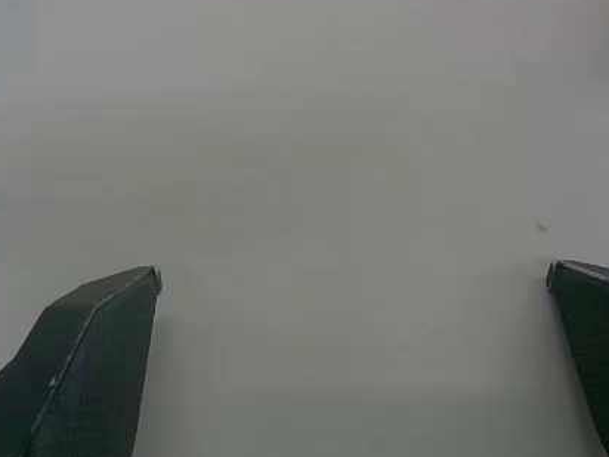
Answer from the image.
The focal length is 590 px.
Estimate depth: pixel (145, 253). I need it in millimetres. 108 millimetres
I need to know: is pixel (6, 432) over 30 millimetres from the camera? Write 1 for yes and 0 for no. 1
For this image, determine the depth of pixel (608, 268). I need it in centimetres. 9.6 centimetres
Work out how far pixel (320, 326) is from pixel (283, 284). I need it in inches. 0.4 inches
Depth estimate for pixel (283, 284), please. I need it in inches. 4.1 inches
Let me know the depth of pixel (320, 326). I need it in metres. 0.100 metres
